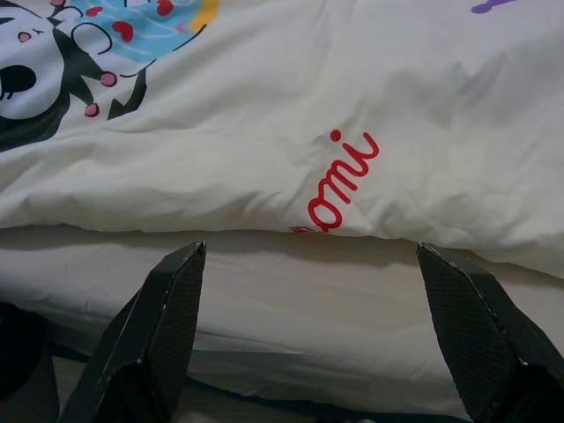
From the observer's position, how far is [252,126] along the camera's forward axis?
235 mm

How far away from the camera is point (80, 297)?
25.0 cm

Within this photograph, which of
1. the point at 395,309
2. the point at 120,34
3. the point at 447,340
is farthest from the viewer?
the point at 120,34

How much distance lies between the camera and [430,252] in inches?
4.14

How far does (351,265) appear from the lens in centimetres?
23.3

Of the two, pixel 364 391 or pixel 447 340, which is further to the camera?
pixel 364 391

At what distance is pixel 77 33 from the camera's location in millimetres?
264

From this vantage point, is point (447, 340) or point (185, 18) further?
point (185, 18)

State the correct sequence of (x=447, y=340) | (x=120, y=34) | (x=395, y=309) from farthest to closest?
(x=120, y=34) → (x=395, y=309) → (x=447, y=340)

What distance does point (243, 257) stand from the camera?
24.1 centimetres

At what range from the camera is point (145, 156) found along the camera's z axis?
23.4cm

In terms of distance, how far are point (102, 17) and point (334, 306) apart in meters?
0.271

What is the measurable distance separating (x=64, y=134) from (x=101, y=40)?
0.249 feet

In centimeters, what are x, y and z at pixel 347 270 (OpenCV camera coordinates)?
(4.2, 3.8, 23.3)

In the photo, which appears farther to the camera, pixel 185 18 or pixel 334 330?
pixel 185 18

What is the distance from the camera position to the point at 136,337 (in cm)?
6.9

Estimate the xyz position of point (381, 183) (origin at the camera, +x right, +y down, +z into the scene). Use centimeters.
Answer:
(5.8, -1.6, 21.1)

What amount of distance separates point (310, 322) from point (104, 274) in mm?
144

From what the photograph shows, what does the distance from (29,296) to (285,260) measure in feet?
0.604

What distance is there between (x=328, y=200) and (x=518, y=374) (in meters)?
0.152

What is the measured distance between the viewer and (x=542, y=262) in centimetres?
19.7

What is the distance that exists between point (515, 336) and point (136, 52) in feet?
0.923

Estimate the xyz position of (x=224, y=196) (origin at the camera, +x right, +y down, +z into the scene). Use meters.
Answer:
(-0.035, -0.008, 0.220)
